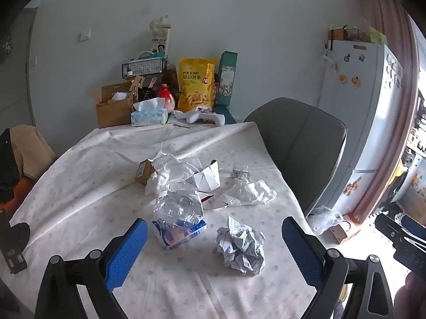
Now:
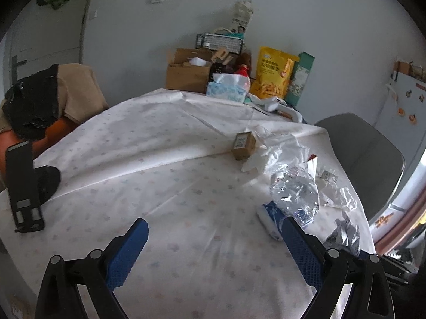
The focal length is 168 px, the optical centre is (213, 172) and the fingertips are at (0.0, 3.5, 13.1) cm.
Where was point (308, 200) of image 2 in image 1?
[189, 210]
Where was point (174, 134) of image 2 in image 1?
[98, 175]
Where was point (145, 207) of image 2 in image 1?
[79, 238]
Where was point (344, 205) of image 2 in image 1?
[254, 200]
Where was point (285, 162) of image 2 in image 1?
[176, 178]
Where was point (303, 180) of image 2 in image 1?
[184, 192]
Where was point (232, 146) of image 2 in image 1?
[136, 176]
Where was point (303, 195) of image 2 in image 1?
[186, 206]
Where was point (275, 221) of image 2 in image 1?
[161, 233]
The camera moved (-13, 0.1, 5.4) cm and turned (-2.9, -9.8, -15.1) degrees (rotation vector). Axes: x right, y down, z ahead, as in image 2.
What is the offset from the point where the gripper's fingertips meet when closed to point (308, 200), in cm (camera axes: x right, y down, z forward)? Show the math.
In image 1: (189, 210)
Lens distortion: too large to triangulate
Estimated depth ≈ 19.5 cm
Right of the camera ≈ 12.5 cm
Down from the camera ≈ 3.7 cm
From the fingertips = (right, down, depth) - fingertips = (12.5, 3.7, 19.5) - (0.0, 3.5, 13.1) = (12.5, 0.2, 6.4) cm
Between the fingers? no
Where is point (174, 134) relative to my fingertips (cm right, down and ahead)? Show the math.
In image 1: (98, 175)
Lens distortion: too large to triangulate
Estimated depth ≈ 32.6 cm
Right of the camera ≈ -7.9 cm
Down from the camera ≈ -7.8 cm
From the fingertips = (right, down, depth) - fingertips = (-7.9, -7.8, 32.6) - (0.0, 3.5, 13.1) = (-7.9, -11.3, 19.5) cm
Between the fingers? no
